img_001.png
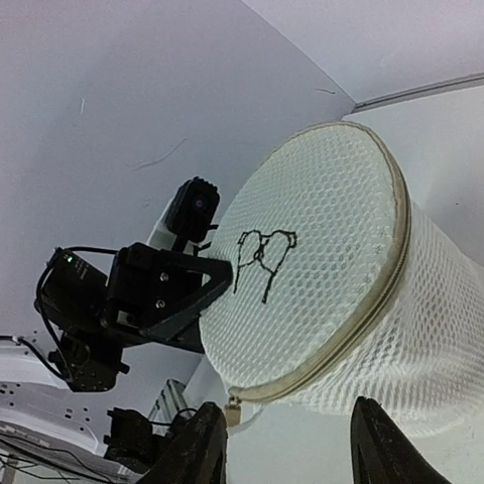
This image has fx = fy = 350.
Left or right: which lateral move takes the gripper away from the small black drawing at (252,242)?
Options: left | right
right

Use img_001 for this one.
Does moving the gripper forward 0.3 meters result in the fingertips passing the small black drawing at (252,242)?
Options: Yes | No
Yes

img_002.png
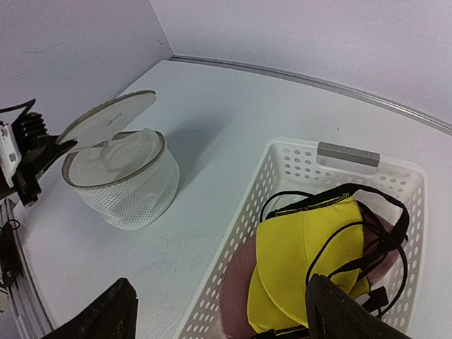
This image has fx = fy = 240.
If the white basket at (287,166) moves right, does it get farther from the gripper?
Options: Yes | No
Yes

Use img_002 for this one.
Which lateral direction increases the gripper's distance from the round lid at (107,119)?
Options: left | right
right

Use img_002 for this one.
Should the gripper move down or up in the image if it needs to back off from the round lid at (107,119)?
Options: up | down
down

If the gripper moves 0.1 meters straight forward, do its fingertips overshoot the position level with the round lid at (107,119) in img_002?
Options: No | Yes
No

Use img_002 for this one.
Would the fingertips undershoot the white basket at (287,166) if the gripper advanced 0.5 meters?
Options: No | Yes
No

